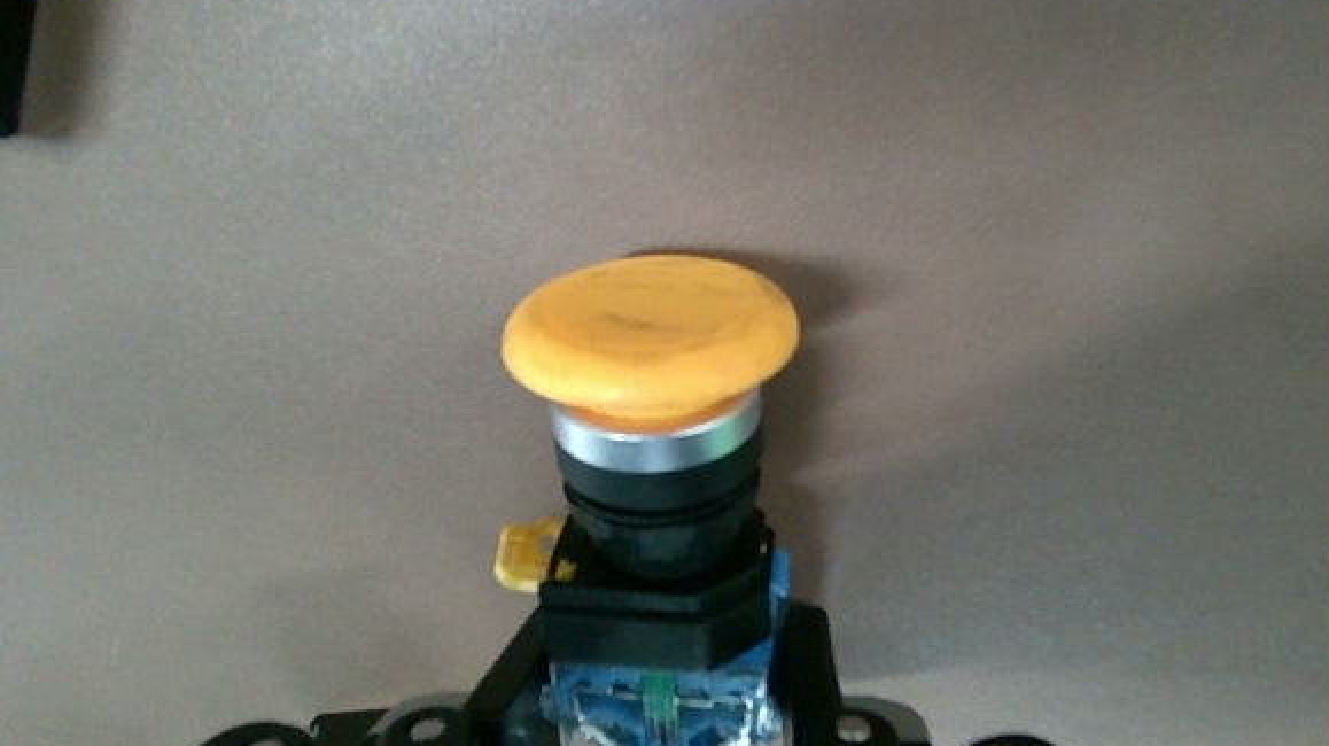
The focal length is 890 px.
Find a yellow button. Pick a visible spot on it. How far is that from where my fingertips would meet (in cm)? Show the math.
Where the fingertips would meet: pixel (681, 659), depth ≈ 16.4 cm
Yellow button: pixel (646, 343), depth ≈ 10.8 cm
Forward = object depth - fingertip depth = 10.8 - 16.4 = -5.6 cm
Right of the fingertips ≈ -0.1 cm
Down from the fingertips ≈ -5.9 cm
Distance = sqrt(forward^2 + right^2 + down^2) = sqrt((-5.6)^2 + (-0.1)^2 + (-5.9)^2) = 8.1 cm
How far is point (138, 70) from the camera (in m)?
0.140
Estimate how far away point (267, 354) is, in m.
0.158
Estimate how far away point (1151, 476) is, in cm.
13.8
